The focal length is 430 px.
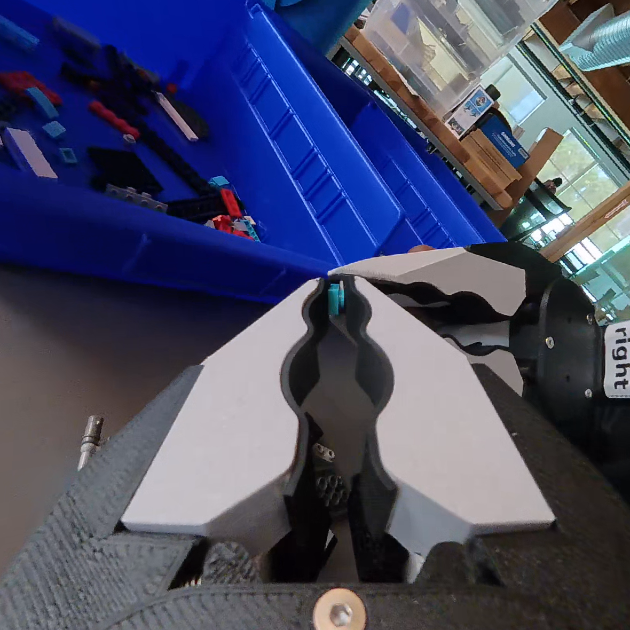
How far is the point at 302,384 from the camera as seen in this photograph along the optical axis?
0.339 feet

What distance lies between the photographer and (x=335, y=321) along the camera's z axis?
34.0 centimetres

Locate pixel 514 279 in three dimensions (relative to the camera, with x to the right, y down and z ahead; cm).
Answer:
(9.5, -1.6, 19.9)

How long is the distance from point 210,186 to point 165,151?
0.04 m

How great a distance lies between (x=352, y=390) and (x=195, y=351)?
119mm

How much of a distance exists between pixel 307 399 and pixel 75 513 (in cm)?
19.6

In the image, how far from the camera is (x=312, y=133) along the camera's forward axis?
1.047ft

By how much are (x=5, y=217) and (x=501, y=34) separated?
1.73m

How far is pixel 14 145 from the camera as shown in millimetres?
219

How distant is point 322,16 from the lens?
47.1 cm

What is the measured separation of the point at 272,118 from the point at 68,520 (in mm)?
336

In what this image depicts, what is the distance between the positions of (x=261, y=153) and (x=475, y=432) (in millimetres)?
316

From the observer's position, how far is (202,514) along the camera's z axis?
0.215 ft

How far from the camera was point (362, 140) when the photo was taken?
1.847ft

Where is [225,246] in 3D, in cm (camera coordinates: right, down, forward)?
(-4.1, -3.1, 20.6)

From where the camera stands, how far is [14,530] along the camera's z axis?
13.1 centimetres

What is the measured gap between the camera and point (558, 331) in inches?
8.10

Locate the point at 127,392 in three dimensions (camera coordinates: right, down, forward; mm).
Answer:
(-78, 33, 184)
